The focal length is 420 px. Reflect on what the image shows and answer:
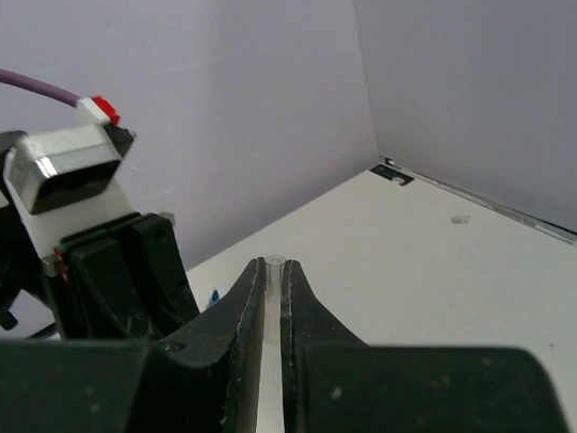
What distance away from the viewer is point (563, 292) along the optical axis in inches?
20.89

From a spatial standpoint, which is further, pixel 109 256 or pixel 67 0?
pixel 67 0

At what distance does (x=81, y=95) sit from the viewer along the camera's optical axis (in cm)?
63.5

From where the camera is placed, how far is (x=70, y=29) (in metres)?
0.596

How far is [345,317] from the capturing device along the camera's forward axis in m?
0.597

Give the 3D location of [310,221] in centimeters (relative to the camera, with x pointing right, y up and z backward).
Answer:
(4.4, -0.9, -81.2)

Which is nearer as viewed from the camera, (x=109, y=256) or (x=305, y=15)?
(x=109, y=256)

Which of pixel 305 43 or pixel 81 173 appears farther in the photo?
pixel 305 43

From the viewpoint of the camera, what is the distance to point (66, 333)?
23.7 cm

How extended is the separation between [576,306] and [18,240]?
1.955 feet

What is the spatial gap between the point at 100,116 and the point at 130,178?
517 mm

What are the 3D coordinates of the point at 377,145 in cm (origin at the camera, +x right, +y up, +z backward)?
(20.2, 16.1, -95.0)

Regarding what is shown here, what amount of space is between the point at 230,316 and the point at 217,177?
2.349 ft

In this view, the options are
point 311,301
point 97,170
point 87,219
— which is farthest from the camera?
point 87,219

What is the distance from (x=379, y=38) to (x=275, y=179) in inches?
13.08

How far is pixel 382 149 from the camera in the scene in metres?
0.944

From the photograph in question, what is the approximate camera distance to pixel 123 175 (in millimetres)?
710

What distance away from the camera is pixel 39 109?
0.617 meters

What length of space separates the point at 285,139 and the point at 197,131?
17.8 cm

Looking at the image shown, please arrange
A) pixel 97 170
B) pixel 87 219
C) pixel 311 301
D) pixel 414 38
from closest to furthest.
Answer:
pixel 311 301, pixel 97 170, pixel 87 219, pixel 414 38

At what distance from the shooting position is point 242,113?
769 mm

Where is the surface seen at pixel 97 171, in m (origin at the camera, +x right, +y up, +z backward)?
(-0.096, 0.023, -0.212)

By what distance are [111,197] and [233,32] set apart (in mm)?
548
